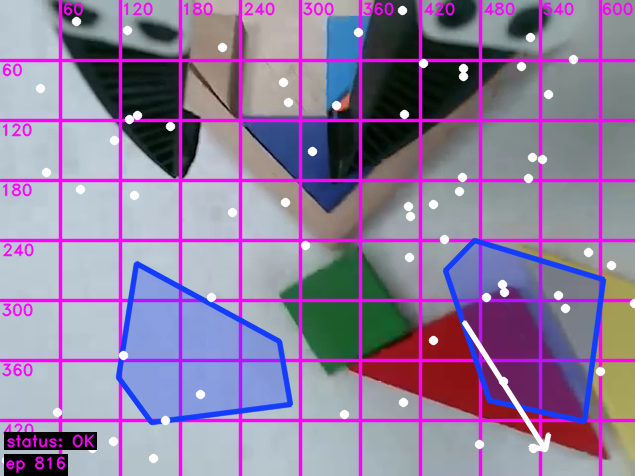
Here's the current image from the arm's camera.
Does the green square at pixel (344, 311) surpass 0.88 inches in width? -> yes
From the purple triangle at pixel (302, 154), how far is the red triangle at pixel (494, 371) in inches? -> 4.2 inches
